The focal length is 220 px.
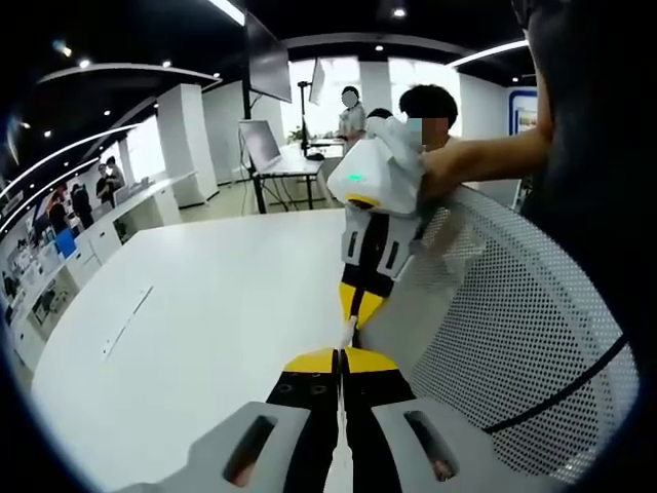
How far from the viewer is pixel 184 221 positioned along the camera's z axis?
3.06 meters

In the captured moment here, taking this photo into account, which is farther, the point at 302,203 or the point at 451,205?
the point at 302,203

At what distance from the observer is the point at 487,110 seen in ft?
9.10

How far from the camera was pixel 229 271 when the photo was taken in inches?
20.87

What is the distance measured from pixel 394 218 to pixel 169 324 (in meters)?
0.51

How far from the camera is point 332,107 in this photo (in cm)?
338.1

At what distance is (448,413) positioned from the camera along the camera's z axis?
0.04m

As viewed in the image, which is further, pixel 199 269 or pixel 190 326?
pixel 199 269

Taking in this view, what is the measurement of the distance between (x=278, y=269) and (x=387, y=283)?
39.0 centimetres

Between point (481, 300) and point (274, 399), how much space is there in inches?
8.35

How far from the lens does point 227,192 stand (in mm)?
4202

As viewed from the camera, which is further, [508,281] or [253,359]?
[253,359]

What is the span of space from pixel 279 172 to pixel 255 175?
0.11 meters

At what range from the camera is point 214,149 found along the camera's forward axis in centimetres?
411.2

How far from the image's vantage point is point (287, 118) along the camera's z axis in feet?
11.79

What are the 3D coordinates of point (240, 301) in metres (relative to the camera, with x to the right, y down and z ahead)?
(-0.207, 0.119, 0.436)

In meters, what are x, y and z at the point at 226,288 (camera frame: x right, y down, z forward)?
(-0.263, 0.099, 0.475)

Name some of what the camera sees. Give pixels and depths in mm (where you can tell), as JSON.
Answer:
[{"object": "clear resealable bag", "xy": [347, 337]}, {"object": "large white table", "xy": [196, 308], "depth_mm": 413}]
